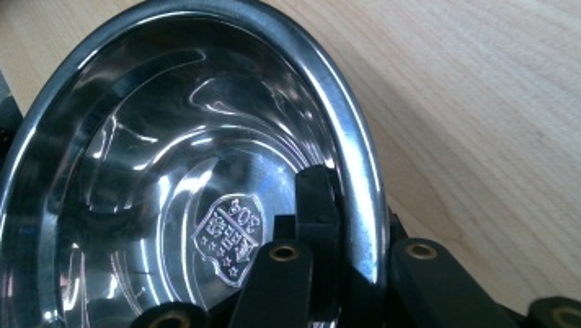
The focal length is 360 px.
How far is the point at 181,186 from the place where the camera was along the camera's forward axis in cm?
13.9

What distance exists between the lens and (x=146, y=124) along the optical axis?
0.14m

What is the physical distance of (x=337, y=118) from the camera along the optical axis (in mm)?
76

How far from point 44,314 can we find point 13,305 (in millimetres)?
10

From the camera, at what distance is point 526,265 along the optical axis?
3.88 inches

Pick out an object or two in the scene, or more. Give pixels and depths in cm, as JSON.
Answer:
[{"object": "table", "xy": [510, 97], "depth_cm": 11.0}, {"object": "steel bowl", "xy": [159, 162], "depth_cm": 14.3}]

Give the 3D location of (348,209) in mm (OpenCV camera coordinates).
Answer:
(12, 9, 73)

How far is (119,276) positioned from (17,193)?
4.6cm

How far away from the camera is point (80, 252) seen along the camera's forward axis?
13.7 centimetres

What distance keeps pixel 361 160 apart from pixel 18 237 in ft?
0.39

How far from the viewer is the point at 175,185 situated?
0.460ft

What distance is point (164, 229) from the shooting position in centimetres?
13.9

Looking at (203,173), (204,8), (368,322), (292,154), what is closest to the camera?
(368,322)

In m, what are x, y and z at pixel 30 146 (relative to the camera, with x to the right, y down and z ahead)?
(-0.086, -0.006, 0.119)

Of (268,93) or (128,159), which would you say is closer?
(268,93)

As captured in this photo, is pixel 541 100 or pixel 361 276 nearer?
pixel 361 276

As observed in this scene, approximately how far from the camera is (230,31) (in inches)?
3.68

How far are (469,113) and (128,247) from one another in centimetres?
13.4
